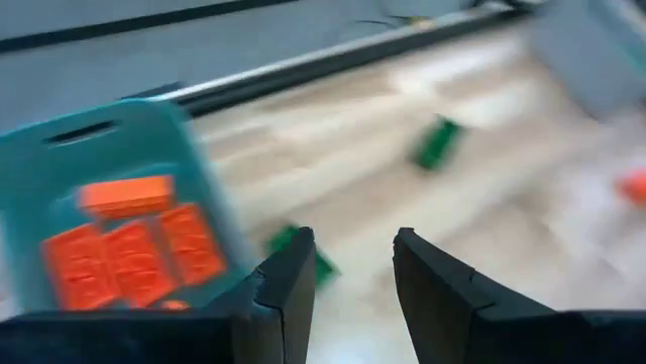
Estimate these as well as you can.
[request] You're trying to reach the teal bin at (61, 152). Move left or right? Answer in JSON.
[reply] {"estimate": "left"}
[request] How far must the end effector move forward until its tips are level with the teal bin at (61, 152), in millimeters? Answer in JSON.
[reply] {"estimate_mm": 151}
